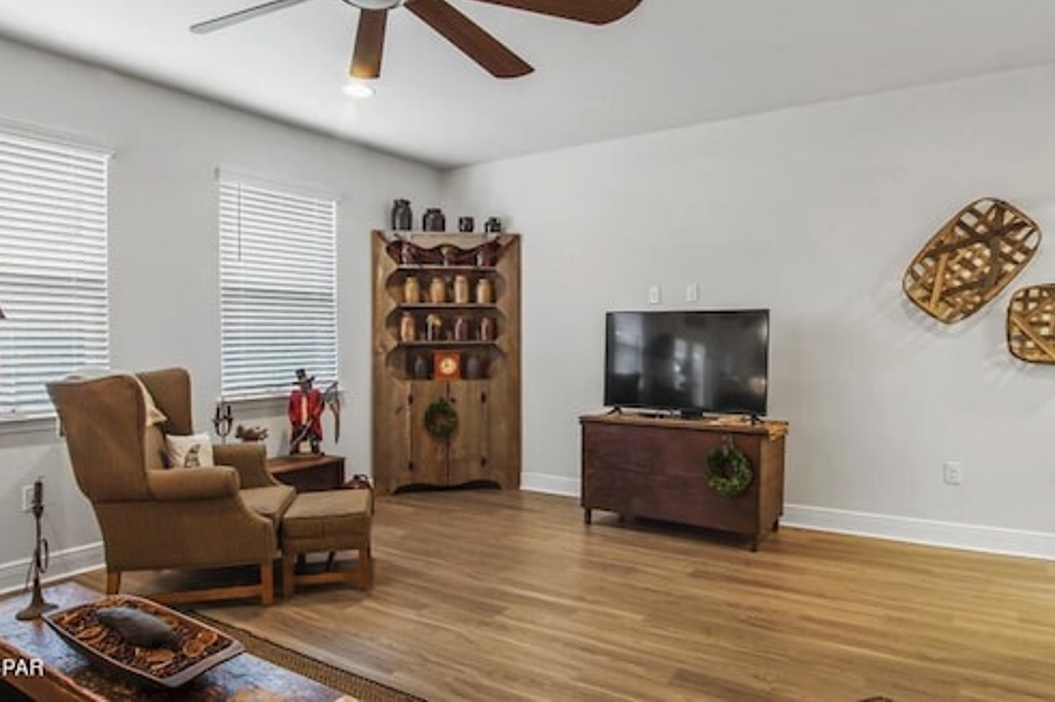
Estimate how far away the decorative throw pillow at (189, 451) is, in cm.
317.8
